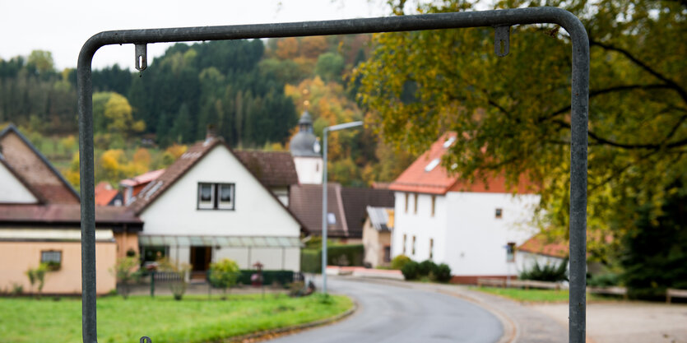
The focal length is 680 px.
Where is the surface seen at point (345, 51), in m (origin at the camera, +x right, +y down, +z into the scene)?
(0.03, -2.42, 13.78)

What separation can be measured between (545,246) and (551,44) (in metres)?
27.8

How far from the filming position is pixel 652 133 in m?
15.1

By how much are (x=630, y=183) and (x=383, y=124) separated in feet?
20.2

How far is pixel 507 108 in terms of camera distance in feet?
42.4

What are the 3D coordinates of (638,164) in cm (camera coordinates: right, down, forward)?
(641, -16, 1486)

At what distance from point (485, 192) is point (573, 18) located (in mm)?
42334

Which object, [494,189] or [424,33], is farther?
[494,189]

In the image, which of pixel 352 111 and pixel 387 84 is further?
pixel 352 111

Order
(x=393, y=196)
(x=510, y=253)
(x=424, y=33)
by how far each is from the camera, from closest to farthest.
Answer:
(x=424, y=33), (x=510, y=253), (x=393, y=196)

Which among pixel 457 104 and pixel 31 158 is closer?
pixel 457 104

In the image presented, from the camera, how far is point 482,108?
528 inches

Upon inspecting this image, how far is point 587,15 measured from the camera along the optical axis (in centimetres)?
1296

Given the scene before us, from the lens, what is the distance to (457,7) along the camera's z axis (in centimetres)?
1197

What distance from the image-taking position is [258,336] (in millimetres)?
15719

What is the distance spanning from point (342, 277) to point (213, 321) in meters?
26.7

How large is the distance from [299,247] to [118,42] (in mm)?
30584

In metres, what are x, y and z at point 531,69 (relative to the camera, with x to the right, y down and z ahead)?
(3.45, -1.87, 12.48)

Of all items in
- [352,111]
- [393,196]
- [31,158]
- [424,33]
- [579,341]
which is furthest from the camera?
[352,111]

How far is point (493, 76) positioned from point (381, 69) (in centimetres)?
216

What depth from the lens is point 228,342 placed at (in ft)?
47.0

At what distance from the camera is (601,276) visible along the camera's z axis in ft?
92.3

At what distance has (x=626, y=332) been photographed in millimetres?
16859
